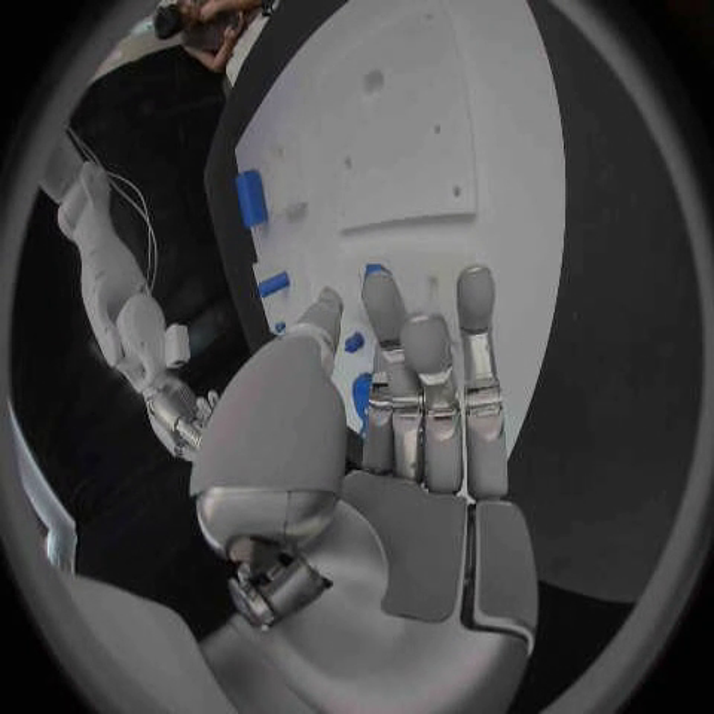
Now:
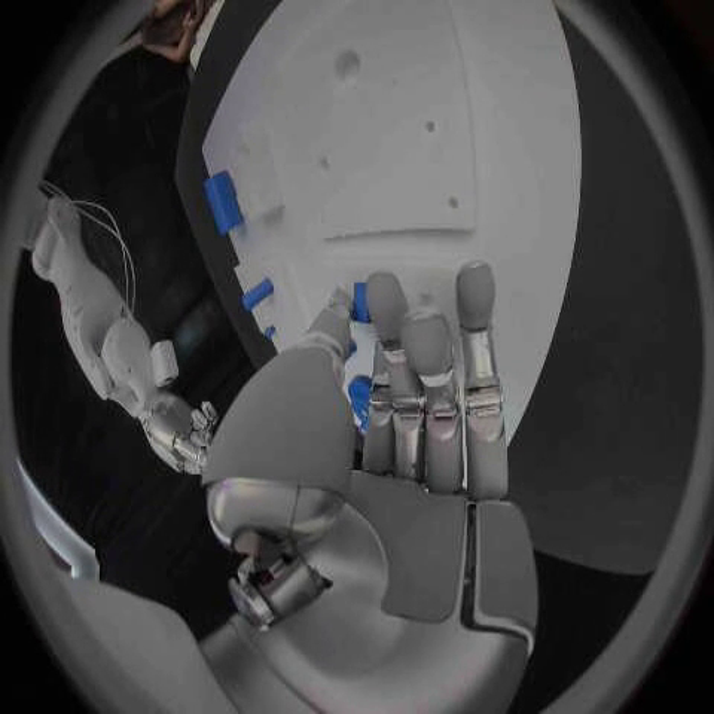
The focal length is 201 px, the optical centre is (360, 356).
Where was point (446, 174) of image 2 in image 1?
[450, 168]
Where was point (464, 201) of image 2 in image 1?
[466, 189]
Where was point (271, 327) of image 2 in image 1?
[281, 324]
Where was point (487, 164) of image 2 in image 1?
[484, 158]
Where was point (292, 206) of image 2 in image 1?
[314, 202]
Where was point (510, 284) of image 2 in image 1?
[510, 266]
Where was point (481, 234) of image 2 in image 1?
[481, 220]
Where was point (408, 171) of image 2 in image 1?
[418, 167]
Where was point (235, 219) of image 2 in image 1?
[260, 215]
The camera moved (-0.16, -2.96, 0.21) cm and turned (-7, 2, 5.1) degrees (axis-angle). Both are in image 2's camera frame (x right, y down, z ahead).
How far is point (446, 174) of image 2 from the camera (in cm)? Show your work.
Match in image 1: (450, 168)
Lens distortion: too large to triangulate
Depth by eye ≈ 7.6 cm
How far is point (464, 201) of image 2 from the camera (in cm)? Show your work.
Match in image 1: (466, 189)
Lens distortion: too large to triangulate
Depth by eye ≈ 8.0 cm
